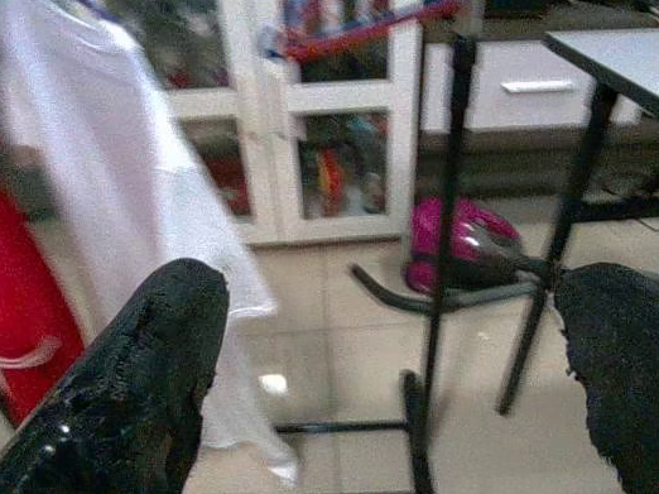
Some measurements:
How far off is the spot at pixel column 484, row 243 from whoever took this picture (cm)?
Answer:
117.7 centimeters
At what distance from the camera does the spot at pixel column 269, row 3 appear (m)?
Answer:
1.041 meters
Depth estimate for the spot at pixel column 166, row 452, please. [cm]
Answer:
7.1 centimeters
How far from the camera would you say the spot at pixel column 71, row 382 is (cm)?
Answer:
6.4 centimeters
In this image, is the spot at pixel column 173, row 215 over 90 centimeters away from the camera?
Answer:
no
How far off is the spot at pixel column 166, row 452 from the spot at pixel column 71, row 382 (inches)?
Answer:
0.7 inches
